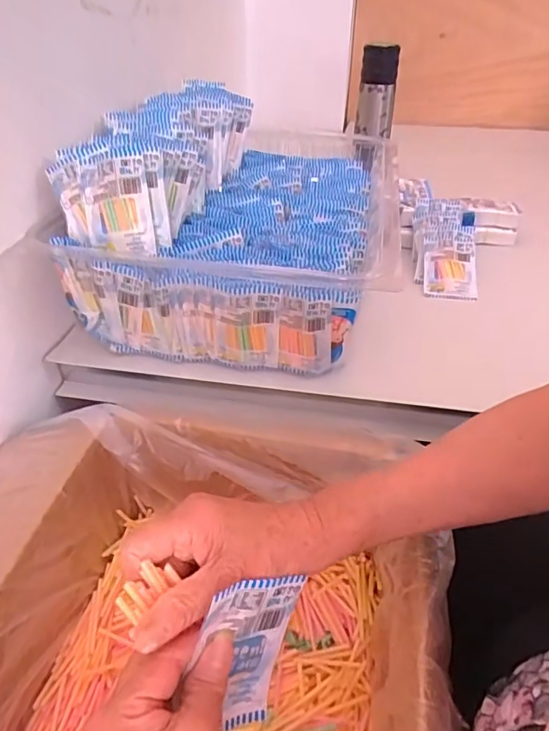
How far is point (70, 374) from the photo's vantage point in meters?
0.575

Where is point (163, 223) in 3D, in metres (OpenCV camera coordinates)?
(-0.109, -0.140, 0.496)

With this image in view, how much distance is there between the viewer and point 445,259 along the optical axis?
0.655m

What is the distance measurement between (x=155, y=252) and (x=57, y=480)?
0.223 metres

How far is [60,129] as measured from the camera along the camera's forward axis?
0.901 m

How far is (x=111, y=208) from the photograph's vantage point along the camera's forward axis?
1.563 ft

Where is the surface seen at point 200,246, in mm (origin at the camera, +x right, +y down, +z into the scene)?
(-73, -118, 499)

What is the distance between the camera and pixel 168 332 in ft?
1.641

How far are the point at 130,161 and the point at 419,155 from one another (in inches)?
41.31

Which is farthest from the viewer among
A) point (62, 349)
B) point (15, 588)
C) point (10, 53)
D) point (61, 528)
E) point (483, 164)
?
point (483, 164)

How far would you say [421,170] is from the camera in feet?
4.376

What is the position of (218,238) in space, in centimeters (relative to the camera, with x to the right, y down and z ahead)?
(-5.6, -12.8, 50.7)

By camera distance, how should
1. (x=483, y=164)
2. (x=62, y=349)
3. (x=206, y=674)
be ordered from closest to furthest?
(x=206, y=674), (x=62, y=349), (x=483, y=164)

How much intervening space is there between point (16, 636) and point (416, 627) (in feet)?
0.854

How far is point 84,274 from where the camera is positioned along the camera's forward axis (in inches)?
18.78

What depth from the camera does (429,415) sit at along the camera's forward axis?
516 mm

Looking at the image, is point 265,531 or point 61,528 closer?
point 265,531

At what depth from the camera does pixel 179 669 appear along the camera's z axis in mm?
263

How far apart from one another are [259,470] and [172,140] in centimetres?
37.2

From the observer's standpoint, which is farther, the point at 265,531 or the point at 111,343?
the point at 111,343

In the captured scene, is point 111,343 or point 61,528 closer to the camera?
point 61,528

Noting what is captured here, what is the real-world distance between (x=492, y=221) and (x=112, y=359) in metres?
0.570

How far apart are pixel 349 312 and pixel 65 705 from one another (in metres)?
0.393
